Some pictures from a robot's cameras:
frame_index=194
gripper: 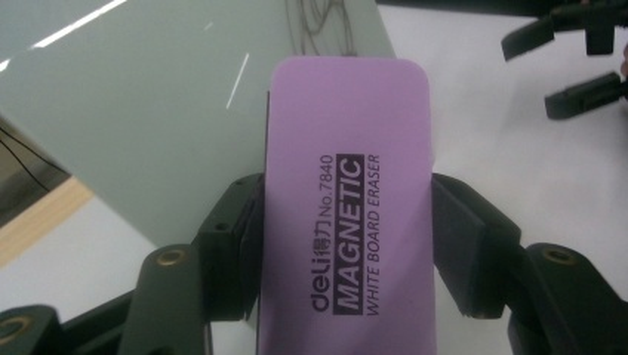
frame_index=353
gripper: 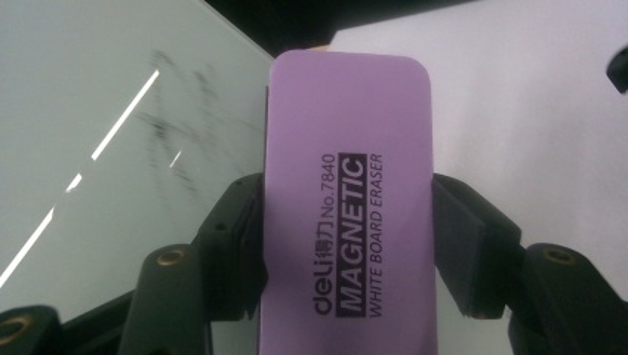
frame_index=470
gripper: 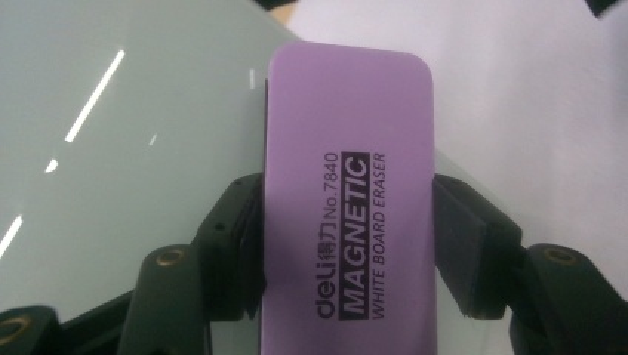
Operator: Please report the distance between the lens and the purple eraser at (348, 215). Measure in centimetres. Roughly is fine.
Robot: About 8 centimetres.
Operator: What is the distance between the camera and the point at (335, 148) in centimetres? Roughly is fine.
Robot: I'd say 8 centimetres.
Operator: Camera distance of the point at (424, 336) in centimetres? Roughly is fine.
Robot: Close to 8 centimetres.
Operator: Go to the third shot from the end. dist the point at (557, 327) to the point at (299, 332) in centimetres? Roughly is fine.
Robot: Close to 5 centimetres.
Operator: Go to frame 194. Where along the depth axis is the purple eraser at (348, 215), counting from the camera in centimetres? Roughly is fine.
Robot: The purple eraser at (348, 215) sits about 8 centimetres away.
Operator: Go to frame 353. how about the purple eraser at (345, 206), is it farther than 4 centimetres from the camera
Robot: yes
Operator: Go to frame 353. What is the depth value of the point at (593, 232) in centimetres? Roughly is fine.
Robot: Its depth is about 20 centimetres.
